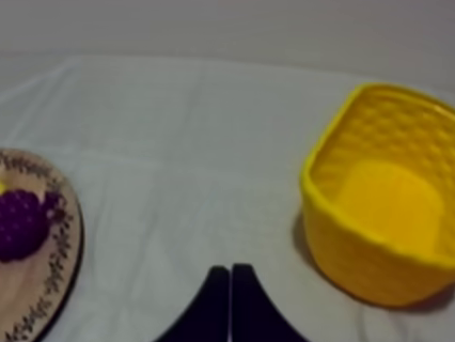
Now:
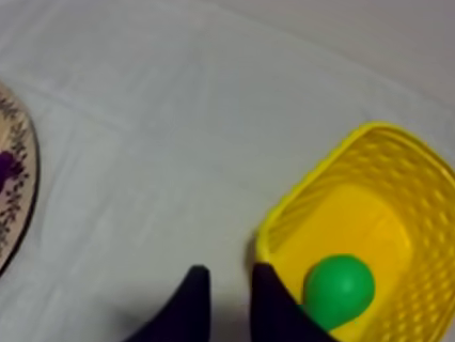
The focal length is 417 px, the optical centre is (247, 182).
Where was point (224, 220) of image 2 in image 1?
[265, 214]
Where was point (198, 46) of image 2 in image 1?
[196, 92]
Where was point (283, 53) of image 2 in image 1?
[270, 81]
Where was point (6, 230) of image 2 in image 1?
[60, 268]
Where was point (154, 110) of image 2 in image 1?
[174, 146]
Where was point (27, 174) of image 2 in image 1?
[71, 217]
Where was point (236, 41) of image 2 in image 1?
[227, 81]
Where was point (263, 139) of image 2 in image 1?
[277, 146]
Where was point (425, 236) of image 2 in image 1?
[447, 179]
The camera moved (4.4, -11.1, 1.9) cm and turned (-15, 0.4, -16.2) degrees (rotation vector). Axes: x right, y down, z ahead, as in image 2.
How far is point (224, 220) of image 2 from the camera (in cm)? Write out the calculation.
In image 1: (265, 214)
Lens distortion: small
Without the rotation = (265, 214) rotated by (15, -0.4, 16.2) degrees = (268, 109)
Parallax in y = 109 - 220 = -111 px
Pixels from centre = 109 - 182 = -73 px
Depth = (focal length × move down - pixels from centre × move ahead) / parallax = (417 × (-11.1) - (-73) × 1.9) / (-111) = (-4628.7 - (-138.7)) / (-111) = -4490 / (-111) = 40.5 cm
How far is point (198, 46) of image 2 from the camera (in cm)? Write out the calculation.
In image 1: (196, 92)
Lens distortion: too large to triangulate
Depth ≈ 48.6 cm
